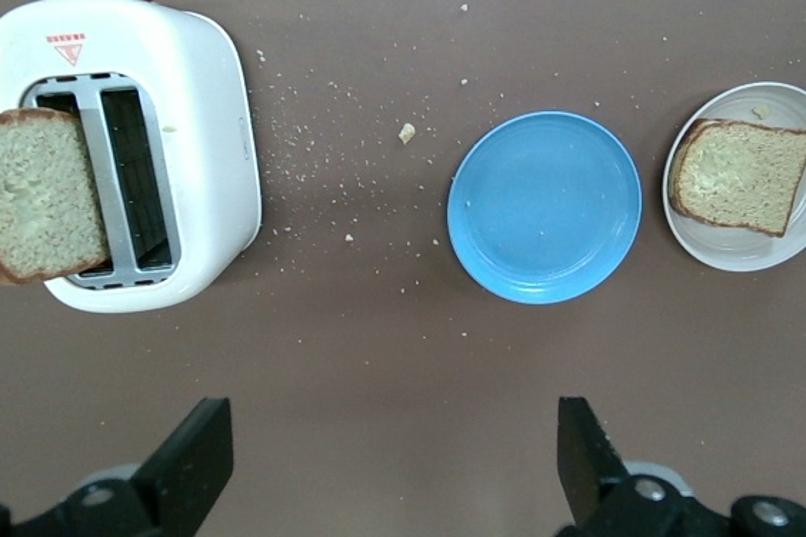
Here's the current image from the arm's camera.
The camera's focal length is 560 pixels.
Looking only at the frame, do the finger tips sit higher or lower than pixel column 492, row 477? The finger tips are higher in the frame.
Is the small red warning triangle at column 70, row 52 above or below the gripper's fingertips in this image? In the image, the small red warning triangle at column 70, row 52 is above the gripper's fingertips.
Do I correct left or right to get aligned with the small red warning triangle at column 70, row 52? Left, judging by the image.
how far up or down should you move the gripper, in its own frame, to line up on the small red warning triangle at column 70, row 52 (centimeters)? Move 14 centimeters up.
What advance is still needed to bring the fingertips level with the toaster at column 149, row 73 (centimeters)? 21 centimeters along the approach axis.
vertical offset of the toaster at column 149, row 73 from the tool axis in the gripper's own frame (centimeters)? The up/down move of the end effector in its own frame that lines it up with the toaster at column 149, row 73 is 13 centimeters up.
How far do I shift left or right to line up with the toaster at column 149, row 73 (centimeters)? Looks like 18 centimeters left.
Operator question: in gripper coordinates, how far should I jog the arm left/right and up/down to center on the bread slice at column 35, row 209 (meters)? Move the gripper 0.23 meters left and 0.04 meters up.
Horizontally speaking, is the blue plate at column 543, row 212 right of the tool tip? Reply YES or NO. YES.
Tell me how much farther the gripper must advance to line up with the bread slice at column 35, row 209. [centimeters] Roughly 17 centimeters.
